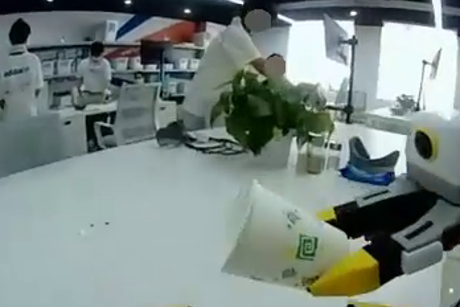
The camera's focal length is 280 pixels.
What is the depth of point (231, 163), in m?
0.957
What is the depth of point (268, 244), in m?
0.170
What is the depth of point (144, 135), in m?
2.440
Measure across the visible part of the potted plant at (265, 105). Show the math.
True size ≈ 31.1 cm
Opposite edges: (231, 80), (309, 137)
Apparent size = √((309 − 231)² + (137 − 80)²) = 97 px
